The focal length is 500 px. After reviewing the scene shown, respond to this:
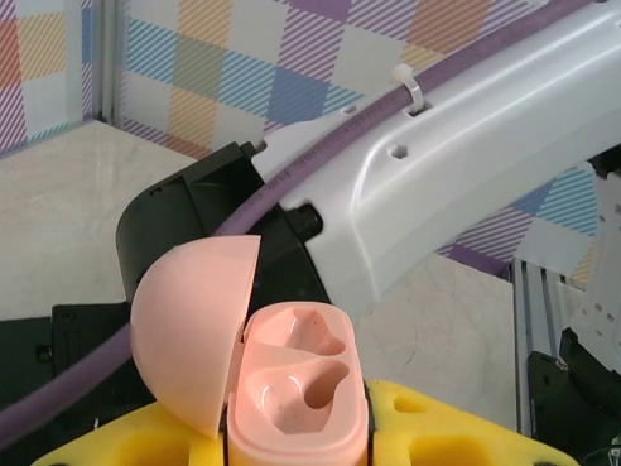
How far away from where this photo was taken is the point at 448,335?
58.2cm

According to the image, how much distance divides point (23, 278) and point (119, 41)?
48.3cm

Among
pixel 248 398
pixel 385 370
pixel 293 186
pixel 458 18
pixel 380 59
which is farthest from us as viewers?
pixel 380 59

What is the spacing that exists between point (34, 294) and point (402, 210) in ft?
1.454

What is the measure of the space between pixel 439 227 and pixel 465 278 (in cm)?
54.5

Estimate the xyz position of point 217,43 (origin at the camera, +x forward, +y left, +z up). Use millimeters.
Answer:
(768, 146, 298)

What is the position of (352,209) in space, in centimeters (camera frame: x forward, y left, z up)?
(15.1, -1.3, 0.7)

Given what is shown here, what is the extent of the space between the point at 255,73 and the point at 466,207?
65.5 cm

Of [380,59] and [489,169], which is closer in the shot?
[489,169]

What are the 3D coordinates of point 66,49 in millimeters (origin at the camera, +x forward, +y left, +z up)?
(748, 379, 284)

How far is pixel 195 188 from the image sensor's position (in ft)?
0.578

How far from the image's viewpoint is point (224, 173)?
0.179 m

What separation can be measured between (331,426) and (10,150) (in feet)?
2.586

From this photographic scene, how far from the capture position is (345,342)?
0.086 meters

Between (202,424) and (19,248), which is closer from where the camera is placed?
(202,424)

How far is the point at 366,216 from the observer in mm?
154

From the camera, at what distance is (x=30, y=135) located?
0.742 m

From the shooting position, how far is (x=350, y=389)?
76 mm

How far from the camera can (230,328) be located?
0.254ft

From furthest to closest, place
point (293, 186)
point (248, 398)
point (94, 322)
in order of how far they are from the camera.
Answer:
point (94, 322) → point (293, 186) → point (248, 398)

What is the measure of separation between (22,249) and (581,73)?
546 mm

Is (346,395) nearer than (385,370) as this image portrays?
Yes

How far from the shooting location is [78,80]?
80.1 centimetres
